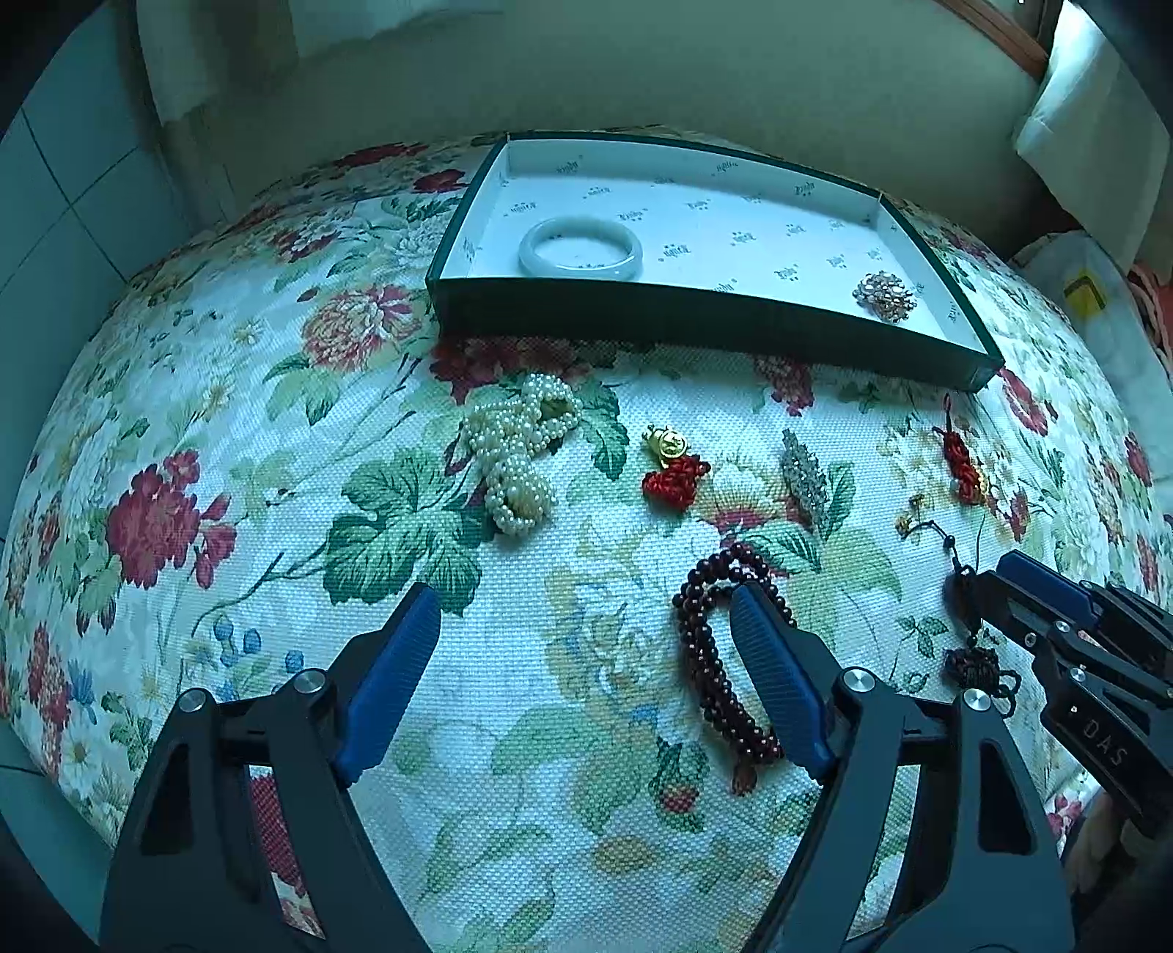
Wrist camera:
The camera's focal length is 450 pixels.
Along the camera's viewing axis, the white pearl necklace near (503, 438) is 16.2 cm out.
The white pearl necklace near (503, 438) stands 1.6 cm high.
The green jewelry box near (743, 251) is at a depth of 25.3 cm.
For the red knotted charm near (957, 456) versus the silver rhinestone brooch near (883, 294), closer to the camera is the red knotted charm.
